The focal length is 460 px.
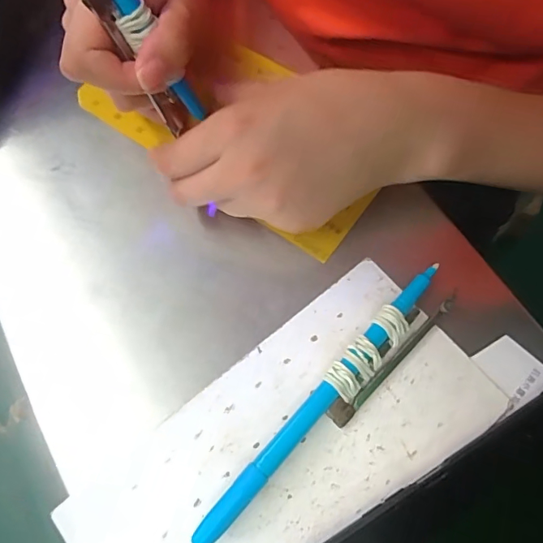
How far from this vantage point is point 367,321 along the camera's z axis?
235 millimetres

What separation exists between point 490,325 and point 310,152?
12.6 cm

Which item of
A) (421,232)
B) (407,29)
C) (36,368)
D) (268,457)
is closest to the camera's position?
(268,457)

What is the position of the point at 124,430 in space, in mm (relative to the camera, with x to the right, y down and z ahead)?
(-70, 75, 218)

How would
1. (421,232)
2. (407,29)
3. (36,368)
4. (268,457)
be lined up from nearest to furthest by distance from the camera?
(268,457) < (36,368) < (421,232) < (407,29)

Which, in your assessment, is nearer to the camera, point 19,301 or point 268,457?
point 268,457

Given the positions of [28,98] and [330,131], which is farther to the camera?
[28,98]

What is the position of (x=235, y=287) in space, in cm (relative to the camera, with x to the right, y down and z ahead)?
(-1.9, 0.9, 24.8)

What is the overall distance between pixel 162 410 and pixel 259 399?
47mm

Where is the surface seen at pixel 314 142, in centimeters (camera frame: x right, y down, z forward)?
(1.9, -5.8, 21.0)

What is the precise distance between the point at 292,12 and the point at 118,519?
1.086 ft

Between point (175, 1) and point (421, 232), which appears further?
point (421, 232)

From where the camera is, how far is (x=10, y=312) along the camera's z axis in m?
0.245

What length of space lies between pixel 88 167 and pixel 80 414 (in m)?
0.142

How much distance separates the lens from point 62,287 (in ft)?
0.818

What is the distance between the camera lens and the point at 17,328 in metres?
0.241

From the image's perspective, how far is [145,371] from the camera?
23.0cm

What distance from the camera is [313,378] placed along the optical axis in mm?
225

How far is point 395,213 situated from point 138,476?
7.51 inches

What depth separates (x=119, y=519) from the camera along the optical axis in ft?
0.668

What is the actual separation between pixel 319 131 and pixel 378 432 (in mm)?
141

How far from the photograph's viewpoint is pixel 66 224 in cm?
26.4

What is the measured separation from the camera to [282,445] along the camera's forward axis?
204 millimetres
